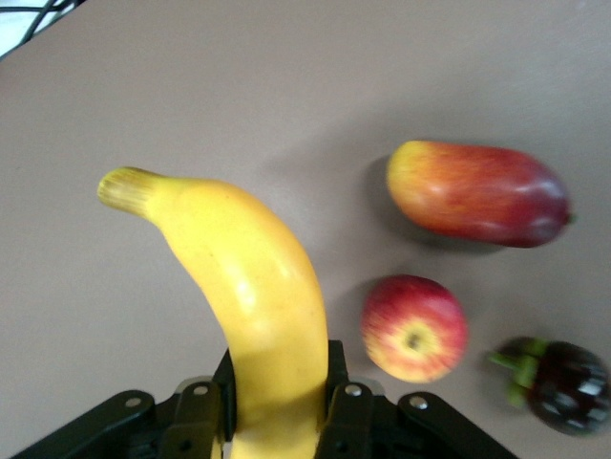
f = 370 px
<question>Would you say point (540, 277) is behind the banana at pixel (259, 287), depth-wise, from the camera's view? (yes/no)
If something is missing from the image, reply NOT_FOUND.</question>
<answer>yes</answer>
